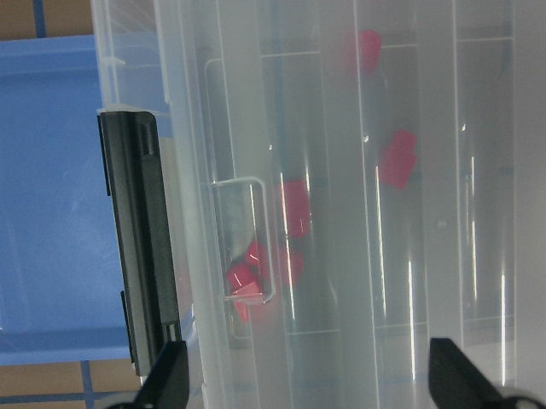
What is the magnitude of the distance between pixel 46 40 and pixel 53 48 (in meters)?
0.010

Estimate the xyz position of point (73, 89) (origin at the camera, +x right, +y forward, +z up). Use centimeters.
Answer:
(-21.0, 41.2, 12.2)

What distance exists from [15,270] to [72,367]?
0.128 meters

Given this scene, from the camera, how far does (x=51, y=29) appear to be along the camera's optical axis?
0.404 meters

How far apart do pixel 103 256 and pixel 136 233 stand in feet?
0.676

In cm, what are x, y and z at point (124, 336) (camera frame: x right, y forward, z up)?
(-16.8, 44.1, -14.5)

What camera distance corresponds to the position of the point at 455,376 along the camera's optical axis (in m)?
0.123

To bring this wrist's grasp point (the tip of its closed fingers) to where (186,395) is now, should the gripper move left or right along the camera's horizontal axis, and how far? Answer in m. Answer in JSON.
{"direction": "left", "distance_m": 0.045}

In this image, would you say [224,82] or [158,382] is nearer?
[158,382]

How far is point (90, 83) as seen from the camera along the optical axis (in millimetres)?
411

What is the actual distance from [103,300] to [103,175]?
141 millimetres

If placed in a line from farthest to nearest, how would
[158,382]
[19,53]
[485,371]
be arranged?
[485,371] > [19,53] > [158,382]

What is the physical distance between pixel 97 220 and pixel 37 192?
0.231ft

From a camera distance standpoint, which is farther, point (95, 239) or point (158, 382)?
point (95, 239)

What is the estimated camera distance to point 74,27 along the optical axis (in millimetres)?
404

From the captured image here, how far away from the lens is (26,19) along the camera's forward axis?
1.322 feet

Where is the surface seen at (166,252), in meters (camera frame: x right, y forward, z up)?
(-0.074, 0.271, -0.032)

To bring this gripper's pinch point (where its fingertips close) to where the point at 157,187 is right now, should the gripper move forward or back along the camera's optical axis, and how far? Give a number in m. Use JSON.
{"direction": "forward", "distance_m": 0.104}

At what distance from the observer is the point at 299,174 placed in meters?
0.423

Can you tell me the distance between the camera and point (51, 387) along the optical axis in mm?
460

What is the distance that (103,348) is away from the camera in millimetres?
433

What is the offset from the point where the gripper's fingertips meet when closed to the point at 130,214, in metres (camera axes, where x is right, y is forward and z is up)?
(-0.106, 0.097, 0.052)

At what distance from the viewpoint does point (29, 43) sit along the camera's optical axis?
1.272 ft

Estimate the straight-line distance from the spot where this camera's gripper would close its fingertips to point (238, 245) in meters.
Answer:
0.275

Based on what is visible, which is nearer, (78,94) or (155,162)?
(155,162)

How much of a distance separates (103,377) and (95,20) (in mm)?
390

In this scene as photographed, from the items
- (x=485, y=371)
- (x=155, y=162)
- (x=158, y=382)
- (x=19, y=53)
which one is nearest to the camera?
(x=158, y=382)
